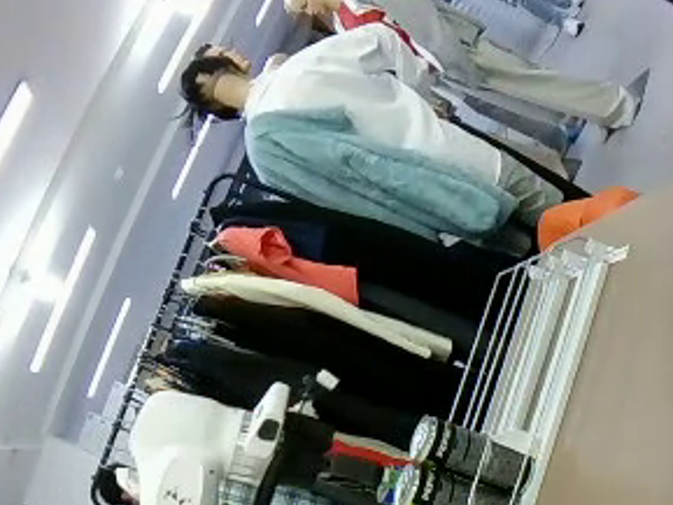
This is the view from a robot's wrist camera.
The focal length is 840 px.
Operator: Is the spot at pixel (231, 264) in front of the spot at pixel (285, 422), as seen from the camera? Return a boolean.
Robot: false
Operator: Quick one: depth of the spot at pixel (415, 133)?
Robot: 7.7 feet
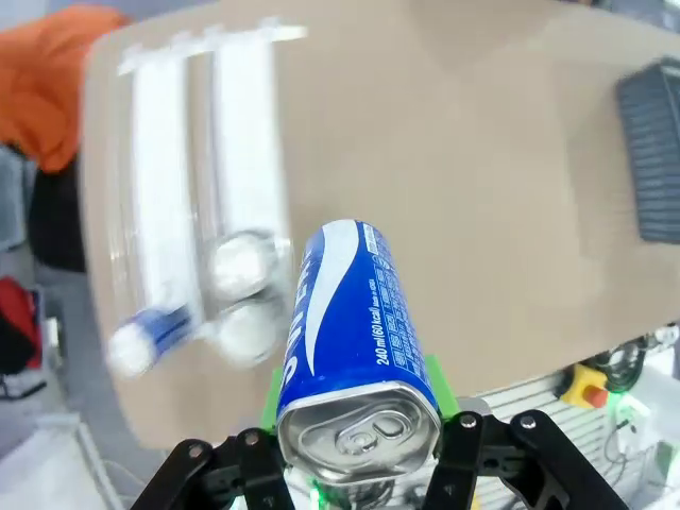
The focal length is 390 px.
Operator: Quick one: depth of the blurred dispenser at pixel (203, 149)?
Robot: 1.4 feet
